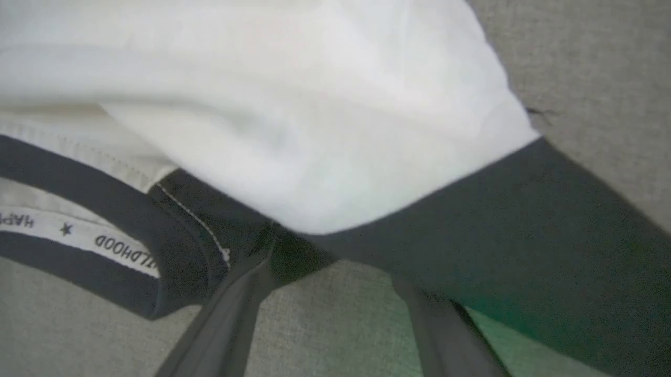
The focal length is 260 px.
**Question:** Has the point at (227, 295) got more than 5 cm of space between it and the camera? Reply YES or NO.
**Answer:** YES

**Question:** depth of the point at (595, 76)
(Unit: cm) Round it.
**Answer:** Roughly 8 cm.

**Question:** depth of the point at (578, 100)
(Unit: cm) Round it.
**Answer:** I'd say 8 cm.

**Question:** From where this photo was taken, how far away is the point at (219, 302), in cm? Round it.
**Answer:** I'd say 7 cm.

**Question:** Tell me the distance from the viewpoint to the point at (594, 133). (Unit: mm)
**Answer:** 77 mm from the camera.

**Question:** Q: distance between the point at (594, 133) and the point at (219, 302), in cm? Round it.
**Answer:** Just about 12 cm.

